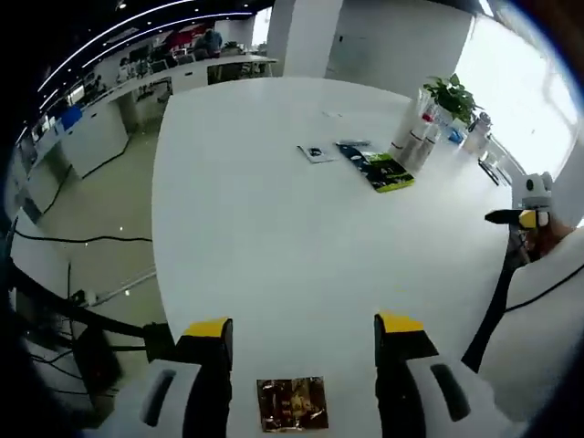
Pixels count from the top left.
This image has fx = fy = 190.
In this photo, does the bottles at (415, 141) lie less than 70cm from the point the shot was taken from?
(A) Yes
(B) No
(A)
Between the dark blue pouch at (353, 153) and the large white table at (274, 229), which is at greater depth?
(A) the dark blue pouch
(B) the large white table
(A)
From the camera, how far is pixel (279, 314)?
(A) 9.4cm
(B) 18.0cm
(B)
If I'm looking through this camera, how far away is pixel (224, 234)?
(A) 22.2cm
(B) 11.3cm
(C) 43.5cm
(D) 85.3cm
(A)
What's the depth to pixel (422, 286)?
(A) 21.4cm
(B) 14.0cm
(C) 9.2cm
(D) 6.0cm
(A)
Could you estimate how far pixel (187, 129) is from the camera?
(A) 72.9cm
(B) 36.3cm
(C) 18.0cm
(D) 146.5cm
(B)
